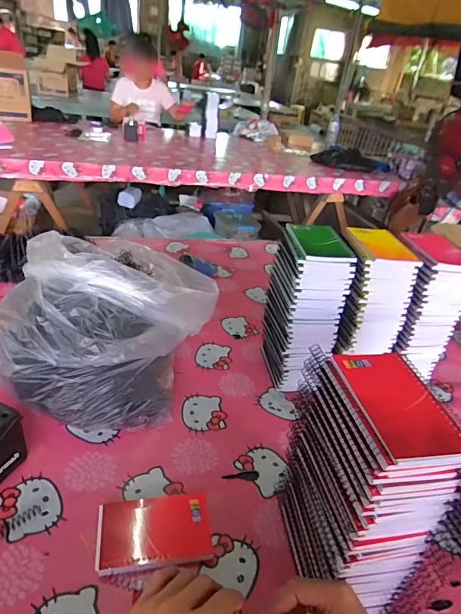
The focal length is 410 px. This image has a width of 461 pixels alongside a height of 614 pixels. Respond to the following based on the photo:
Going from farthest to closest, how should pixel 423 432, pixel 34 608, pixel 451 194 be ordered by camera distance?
pixel 451 194 > pixel 34 608 > pixel 423 432

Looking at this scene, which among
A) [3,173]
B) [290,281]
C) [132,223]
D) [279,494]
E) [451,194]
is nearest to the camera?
[279,494]

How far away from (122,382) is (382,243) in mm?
494

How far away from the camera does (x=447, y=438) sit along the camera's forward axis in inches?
13.74

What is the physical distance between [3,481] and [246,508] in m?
0.327

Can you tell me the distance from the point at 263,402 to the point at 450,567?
349mm

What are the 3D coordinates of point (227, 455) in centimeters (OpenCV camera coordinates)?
(-0.5, 22.9, 63.7)

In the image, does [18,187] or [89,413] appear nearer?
[89,413]

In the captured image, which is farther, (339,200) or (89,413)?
(339,200)

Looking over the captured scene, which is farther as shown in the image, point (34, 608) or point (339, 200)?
point (339, 200)

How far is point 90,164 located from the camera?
79.59 inches

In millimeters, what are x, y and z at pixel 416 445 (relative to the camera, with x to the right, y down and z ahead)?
(153, 114, 340)

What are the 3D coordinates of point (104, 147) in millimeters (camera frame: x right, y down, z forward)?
(-760, -961, 2446)

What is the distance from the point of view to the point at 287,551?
52.5 centimetres

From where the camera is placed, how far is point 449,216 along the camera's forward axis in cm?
229.7

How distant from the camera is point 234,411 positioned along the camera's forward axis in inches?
28.08

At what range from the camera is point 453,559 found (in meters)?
0.543

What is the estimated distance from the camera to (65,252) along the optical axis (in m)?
0.626

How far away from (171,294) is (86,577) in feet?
1.253

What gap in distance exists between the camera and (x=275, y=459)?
636 mm

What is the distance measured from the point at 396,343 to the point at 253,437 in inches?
12.28

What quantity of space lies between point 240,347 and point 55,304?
40.1 centimetres

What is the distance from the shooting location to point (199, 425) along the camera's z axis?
2.228ft
